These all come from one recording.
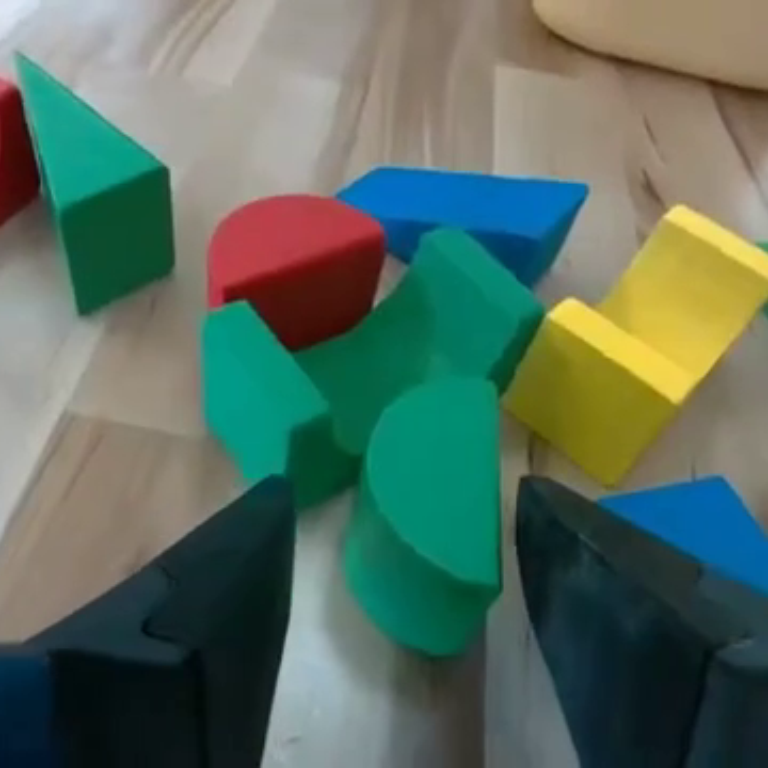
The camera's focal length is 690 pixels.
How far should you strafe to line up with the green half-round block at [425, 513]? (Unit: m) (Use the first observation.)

right 0.001

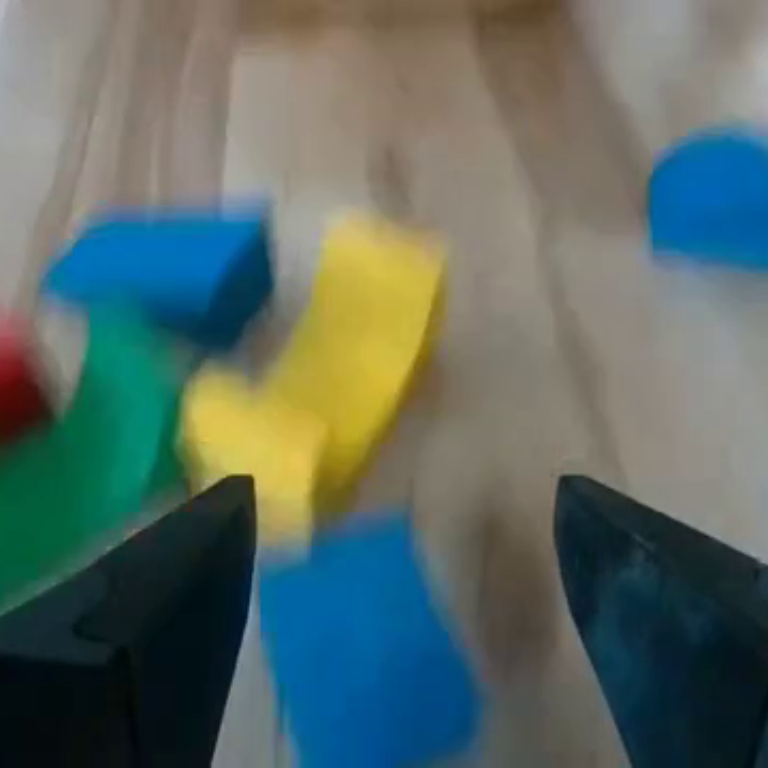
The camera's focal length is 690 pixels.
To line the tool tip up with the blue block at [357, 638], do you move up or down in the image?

down

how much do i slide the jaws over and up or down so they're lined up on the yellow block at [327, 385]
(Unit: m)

left 0.015 / up 0.007

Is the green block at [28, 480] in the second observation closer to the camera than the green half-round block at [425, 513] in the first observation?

No.

